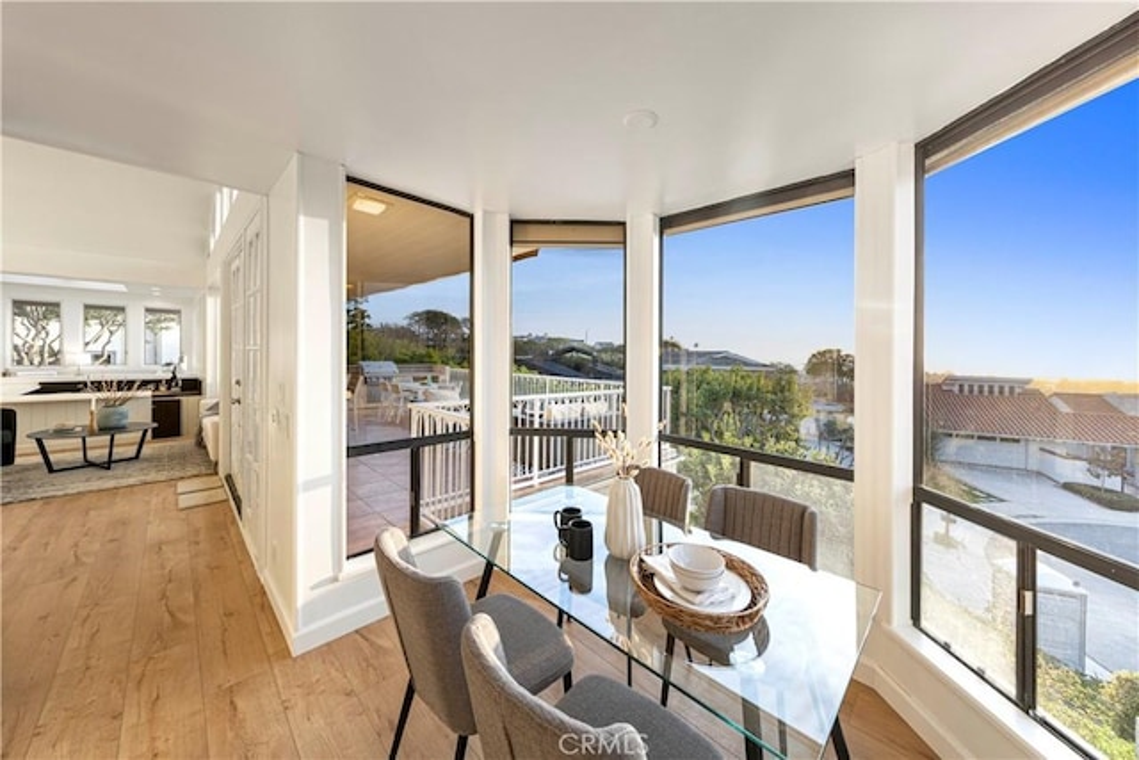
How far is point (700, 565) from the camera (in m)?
1.40
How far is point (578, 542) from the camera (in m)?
1.71
